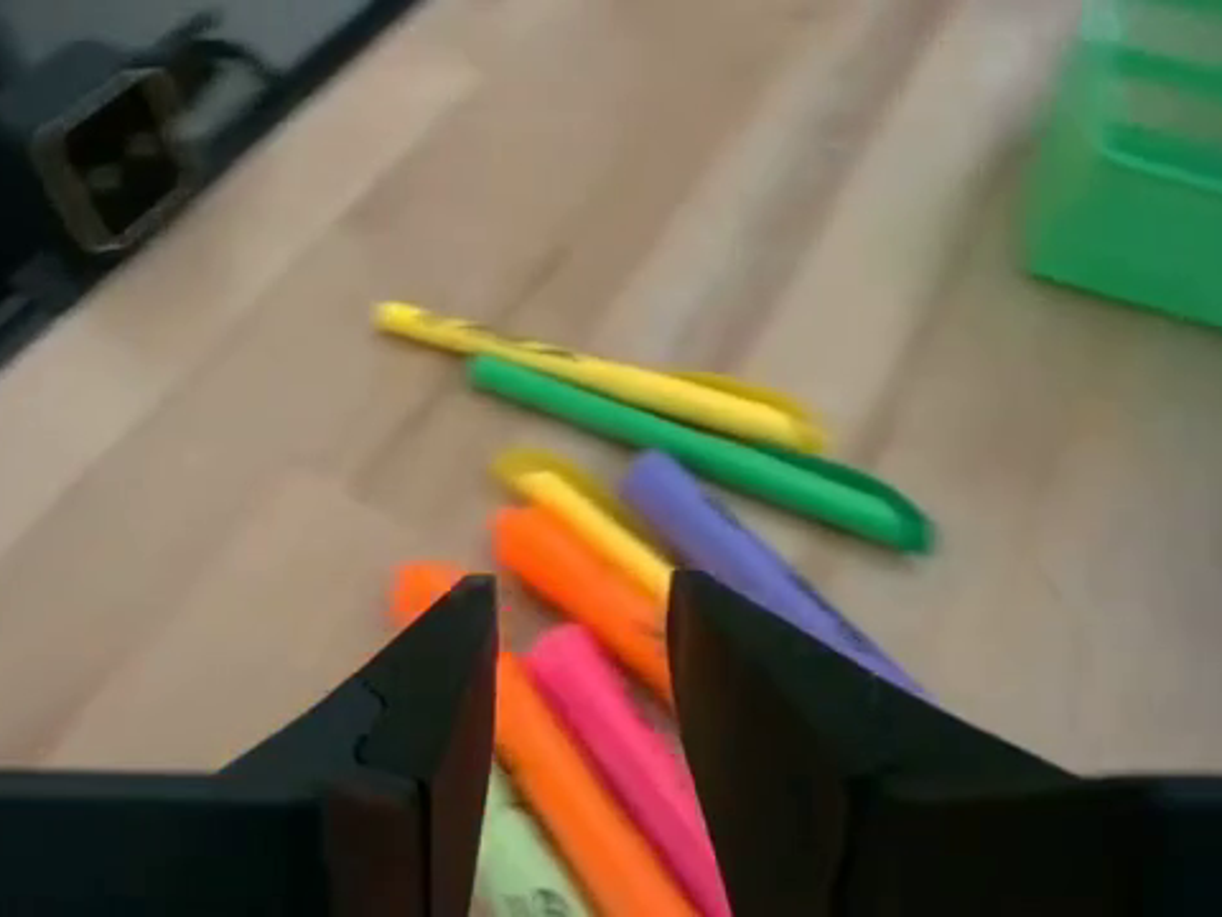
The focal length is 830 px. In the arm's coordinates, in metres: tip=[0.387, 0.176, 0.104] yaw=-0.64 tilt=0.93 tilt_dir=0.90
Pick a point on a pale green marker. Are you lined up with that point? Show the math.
Pale green marker: at (523, 880)
Going straight down, the gripper lands at: (521, 766)
Error right in the image ≈ 0.000 m
Error up in the image ≈ -0.024 m
Image right, in the arm's axes = (cos(yaw), sin(yaw)) = (cos(-0.64), sin(-0.64)) = (0.802, -0.597)
Image up, in the arm's axes = (-sin(yaw), cos(yaw)) = (0.597, 0.802)
Move = error right × image right + error up × image up = 0.000 × (0.802, -0.597) + (-0.024) × (0.597, 0.802) = (-0.014, -0.019) m
Target = tip + move = (0.387, 0.176) + (-0.014, -0.019) = (0.373, 0.157) m
Distance to move = √((-0.014)² + (-0.019)²) = 0.024 m
Lined up (within 0.02 m)? 0.024 ≥ 0.02, so no
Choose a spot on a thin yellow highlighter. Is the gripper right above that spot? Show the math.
Thin yellow highlighter: at (703, 398)
Going straight down, the gripper lands at: (521, 766)
Error right in the image ≈ 0.051 m
Error up in the image ≈ 0.097 m
Image right, in the arm's axes = (cos(yaw), sin(yaw)) = (cos(-0.64), sin(-0.64)) = (0.802, -0.597)
Image up, in the arm's axes = (-sin(yaw), cos(yaw)) = (0.597, 0.802)
Move = error right × image right + error up × image up = 0.051 × (0.802, -0.597) + 0.097 × (0.597, 0.802) = (0.099, 0.047) m
Target = tip + move = (0.387, 0.176) + (0.099, 0.047) = (0.486, 0.223) m
Distance to move = √(0.099² + 0.047²) = 0.110 m
Lined up (within 0.02 m)? 0.110 ≥ 0.02, so no
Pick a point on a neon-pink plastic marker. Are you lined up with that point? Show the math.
Neon-pink plastic marker: at (640, 767)
Going straight down, the gripper lands at: (521, 766)
Error right in the image ≈ 0.026 m
Error up in the image ≈ 0.000 m
Image right, in the arm's axes = (cos(yaw), sin(yaw)) = (cos(-0.64), sin(-0.64)) = (0.802, -0.597)
Image up, in the arm's axes = (-sin(yaw), cos(yaw)) = (0.597, 0.802)
Move = error right × image right + error up × image up = 0.026 × (0.802, -0.597) + 0.000 × (0.597, 0.802) = (0.021, -0.016) m
Target = tip + move = (0.387, 0.176) + (0.021, -0.016) = (0.408, 0.160) m
Distance to move = √(0.021² + (-0.016)²) = 0.026 m
Lined up (within 0.02 m)? 0.026 ≥ 0.02, so no
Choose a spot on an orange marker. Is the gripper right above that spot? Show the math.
Orange marker: at (546, 551)
Going straight down, the gripper lands at: (521, 766)
Error right in the image ≈ 0.006 m
Error up in the image ≈ 0.051 m
Image right, in the arm's axes = (cos(yaw), sin(yaw)) = (cos(-0.64), sin(-0.64)) = (0.802, -0.597)
Image up, in the arm's axes = (-sin(yaw), cos(yaw)) = (0.597, 0.802)
Move = error right × image right + error up × image up = 0.006 × (0.802, -0.597) + 0.051 × (0.597, 0.802) = (0.035, 0.037) m
Target = tip + move = (0.387, 0.176) + (0.035, 0.037) = (0.422, 0.213) m
Distance to move = √(0.035² + 0.037²) = 0.051 m
Lined up (within 0.02 m)? 0.051 ≥ 0.02, so no
